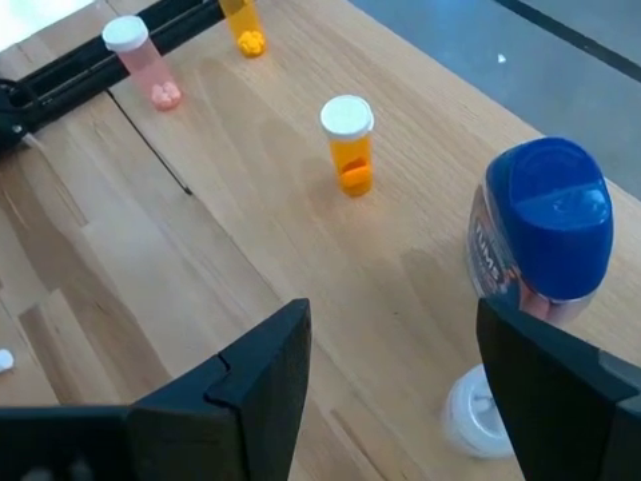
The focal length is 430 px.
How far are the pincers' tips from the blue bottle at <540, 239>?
3.0 in.
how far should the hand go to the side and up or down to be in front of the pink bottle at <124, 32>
Left: 6.2 in; up: 3.3 in.
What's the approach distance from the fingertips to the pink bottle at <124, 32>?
7.9 in.
